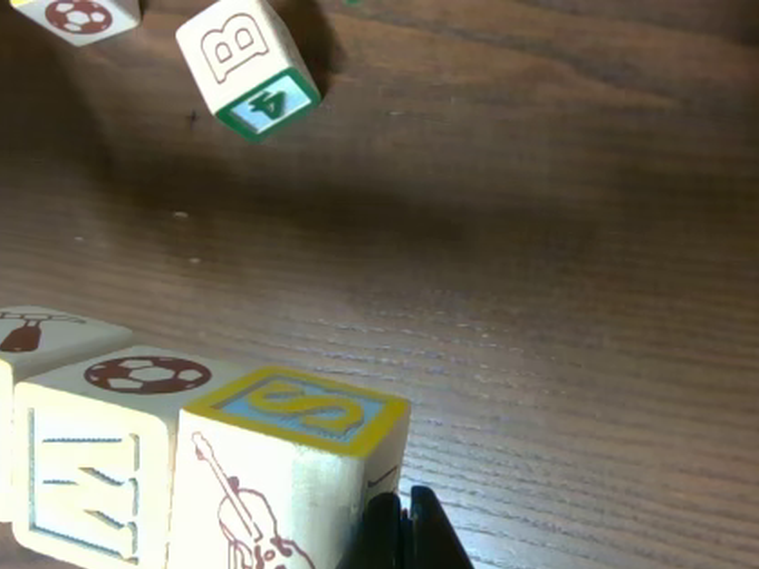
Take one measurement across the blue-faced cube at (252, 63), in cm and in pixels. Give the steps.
Physical span ≈ 3.1 cm
Edge pixels: (199, 90), (291, 44)
Span in the image = sqrt((291 - 199)^2 + (90 - 44)^2) = 103 px
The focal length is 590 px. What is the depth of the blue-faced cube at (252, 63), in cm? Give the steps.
Depth = focal length * physical span / span in the image = 590 * 3.1 / 103 = 17.8 cm
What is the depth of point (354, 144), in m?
0.198
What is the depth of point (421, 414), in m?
0.194
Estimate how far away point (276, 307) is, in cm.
20.4
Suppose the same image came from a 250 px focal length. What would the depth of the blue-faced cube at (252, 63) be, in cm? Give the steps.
Depth = focal length * physical span / span in the image = 250 * 3.1 / 103 = 7.5 cm
